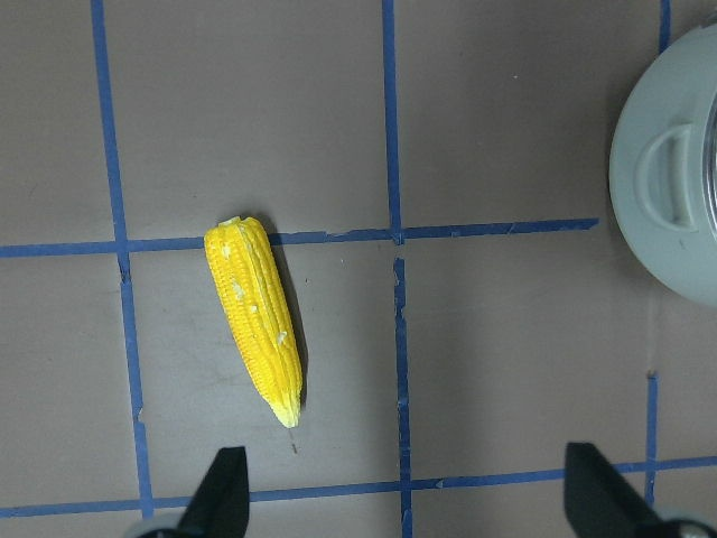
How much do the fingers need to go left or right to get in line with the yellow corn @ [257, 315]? 96 millimeters to the left
